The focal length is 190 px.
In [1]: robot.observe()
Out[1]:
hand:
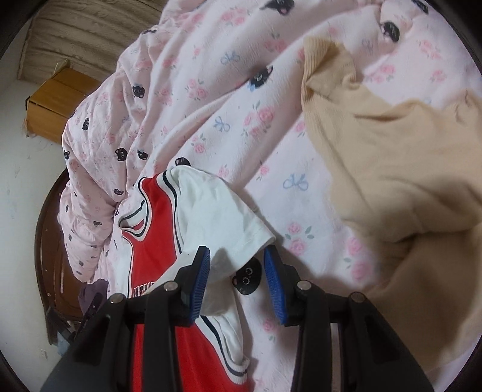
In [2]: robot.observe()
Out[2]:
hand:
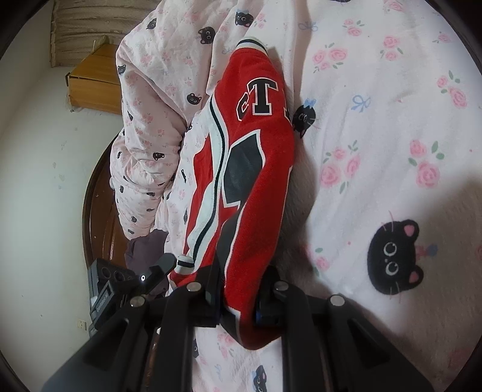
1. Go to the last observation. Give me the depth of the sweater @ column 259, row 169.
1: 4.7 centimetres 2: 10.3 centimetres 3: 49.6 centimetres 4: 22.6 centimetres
2
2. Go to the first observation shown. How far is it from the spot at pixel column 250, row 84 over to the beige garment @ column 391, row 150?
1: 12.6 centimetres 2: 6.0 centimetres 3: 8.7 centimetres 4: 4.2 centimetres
1
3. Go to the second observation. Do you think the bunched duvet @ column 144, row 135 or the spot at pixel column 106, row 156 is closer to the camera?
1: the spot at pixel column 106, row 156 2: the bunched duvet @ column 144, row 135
2
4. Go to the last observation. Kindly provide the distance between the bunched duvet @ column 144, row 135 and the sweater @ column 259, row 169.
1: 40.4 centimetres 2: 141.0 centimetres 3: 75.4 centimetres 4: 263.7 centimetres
1
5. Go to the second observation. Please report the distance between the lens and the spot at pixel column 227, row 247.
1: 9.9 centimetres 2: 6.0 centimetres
1
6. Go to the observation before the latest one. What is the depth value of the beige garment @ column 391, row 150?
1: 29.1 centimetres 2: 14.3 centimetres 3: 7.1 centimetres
3
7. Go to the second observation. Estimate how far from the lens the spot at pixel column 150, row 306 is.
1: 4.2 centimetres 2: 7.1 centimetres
2
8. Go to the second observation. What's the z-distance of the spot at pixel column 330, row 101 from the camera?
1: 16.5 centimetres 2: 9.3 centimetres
2
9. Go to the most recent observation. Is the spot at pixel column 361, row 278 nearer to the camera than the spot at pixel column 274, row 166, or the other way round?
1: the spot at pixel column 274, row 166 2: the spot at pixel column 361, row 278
2
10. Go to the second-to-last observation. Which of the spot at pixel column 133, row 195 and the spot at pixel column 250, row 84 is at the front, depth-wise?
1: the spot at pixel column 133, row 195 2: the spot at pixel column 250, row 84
2
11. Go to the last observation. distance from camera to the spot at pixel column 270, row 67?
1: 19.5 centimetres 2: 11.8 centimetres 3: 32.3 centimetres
2
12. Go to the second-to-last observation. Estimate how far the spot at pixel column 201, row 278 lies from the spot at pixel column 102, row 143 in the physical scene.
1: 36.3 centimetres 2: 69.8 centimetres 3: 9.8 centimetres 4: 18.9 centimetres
1
